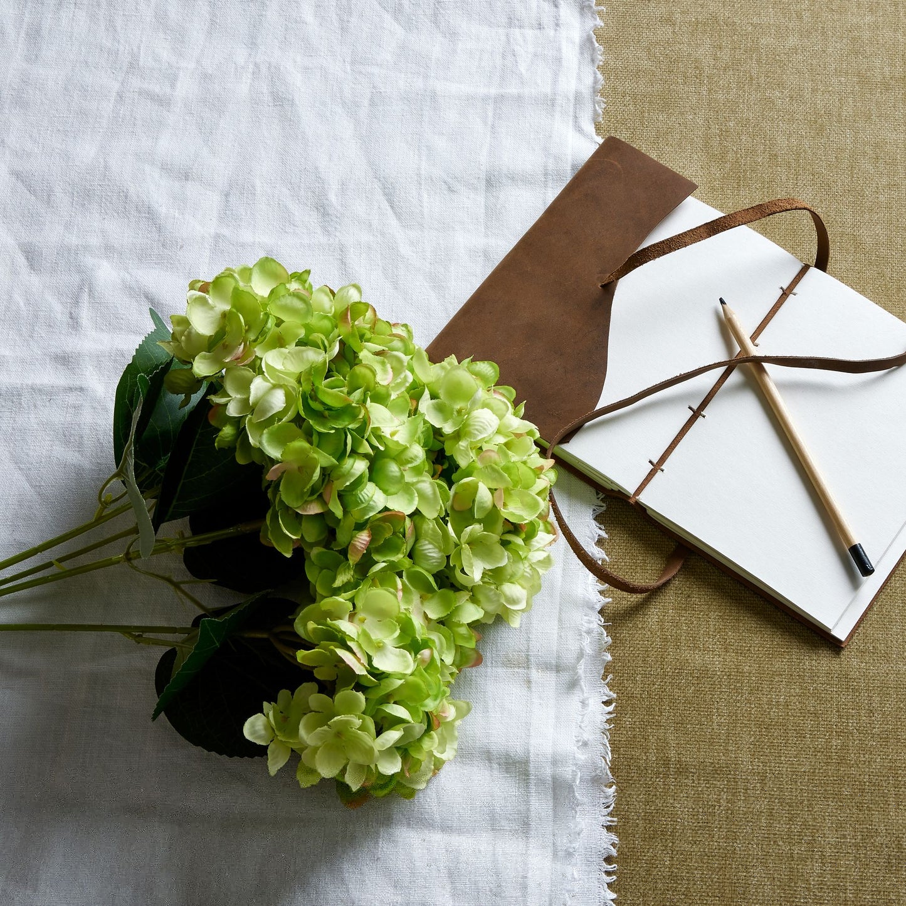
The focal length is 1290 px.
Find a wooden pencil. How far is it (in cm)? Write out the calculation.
Location: (796, 443)
Opposite edges: (720, 301), (867, 574)
Size in pixels = sqrt((867 - 720)^2 + (574 - 301)^2) = 310 px
True size ≈ 18.3 cm
Depth = focal length * true size / size in pixels = 1290 * 18.3 / 310 = 76.2 cm
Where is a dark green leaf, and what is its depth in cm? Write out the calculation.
Location: (153, 407)
Opposite edges: (144, 490), (153, 311)
Size in pixels = sqrt((153 - 144)^2 + (490 - 311)^2) = 179 px
True size ≈ 9.3 cm
Depth = focal length * true size / size in pixels = 1290 * 9.3 / 179 = 67.0 cm
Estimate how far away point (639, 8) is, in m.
0.875
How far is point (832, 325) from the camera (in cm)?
79.7
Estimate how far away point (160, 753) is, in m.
0.735
